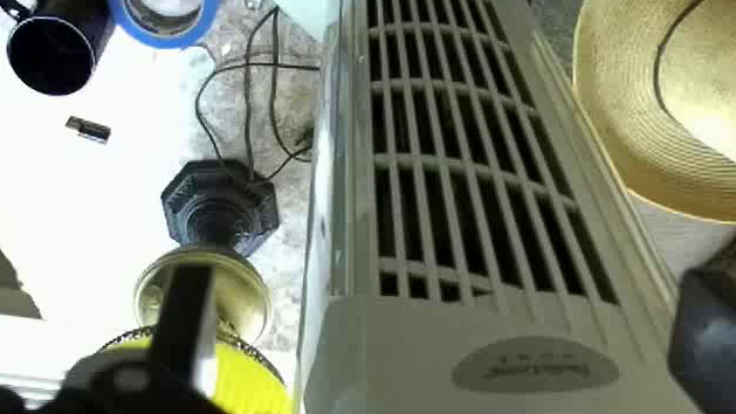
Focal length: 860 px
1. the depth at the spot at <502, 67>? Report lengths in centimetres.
37.8
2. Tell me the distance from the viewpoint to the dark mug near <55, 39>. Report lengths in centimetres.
74.4
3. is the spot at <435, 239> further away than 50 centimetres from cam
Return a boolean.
False
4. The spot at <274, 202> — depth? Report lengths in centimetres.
91.2
